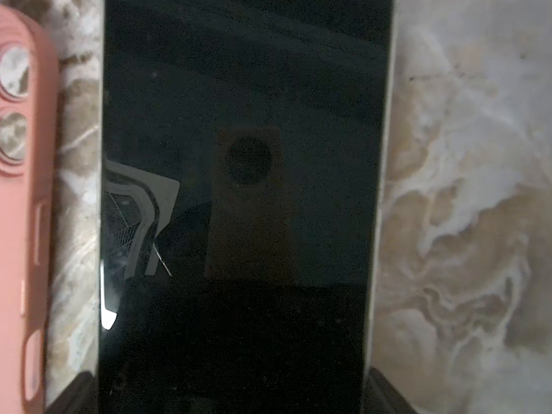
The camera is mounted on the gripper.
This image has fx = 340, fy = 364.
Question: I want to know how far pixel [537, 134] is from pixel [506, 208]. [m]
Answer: 0.019

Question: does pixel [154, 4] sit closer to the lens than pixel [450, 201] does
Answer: Yes

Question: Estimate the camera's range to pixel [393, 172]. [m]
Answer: 0.100

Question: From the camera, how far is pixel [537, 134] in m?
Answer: 0.099

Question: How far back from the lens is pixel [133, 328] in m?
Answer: 0.089

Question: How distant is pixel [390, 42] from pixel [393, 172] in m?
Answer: 0.032

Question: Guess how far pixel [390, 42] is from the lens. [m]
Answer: 0.085

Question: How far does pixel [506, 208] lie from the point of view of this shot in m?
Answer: 0.103

